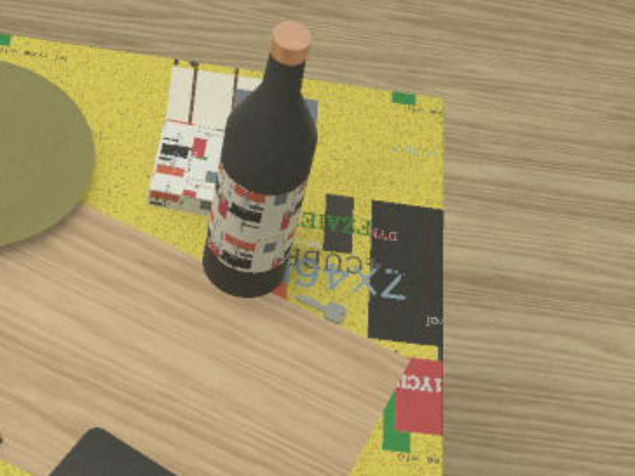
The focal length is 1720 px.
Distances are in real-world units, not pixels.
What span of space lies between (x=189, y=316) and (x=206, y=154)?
0.167 m

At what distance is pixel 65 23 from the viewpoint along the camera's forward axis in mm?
2653

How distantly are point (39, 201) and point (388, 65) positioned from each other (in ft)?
4.045

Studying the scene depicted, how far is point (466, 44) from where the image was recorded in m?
2.764

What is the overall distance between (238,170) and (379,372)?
0.773 feet

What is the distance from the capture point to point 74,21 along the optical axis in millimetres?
2658

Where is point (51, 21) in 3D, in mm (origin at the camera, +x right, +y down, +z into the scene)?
(-403, -328, 2651)

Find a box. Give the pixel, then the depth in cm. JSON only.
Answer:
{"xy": [185, 168], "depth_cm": 158.4}

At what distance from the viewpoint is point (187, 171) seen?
1.582 metres

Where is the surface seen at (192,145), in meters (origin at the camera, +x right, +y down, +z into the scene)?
(-0.115, -0.085, 1.601)

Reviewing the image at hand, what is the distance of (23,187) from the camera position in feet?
5.145

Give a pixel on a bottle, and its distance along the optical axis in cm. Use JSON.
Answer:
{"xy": [262, 175], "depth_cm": 139.9}

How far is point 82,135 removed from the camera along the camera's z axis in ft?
5.241

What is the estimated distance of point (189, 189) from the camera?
61.81 inches

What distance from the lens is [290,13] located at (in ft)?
8.998
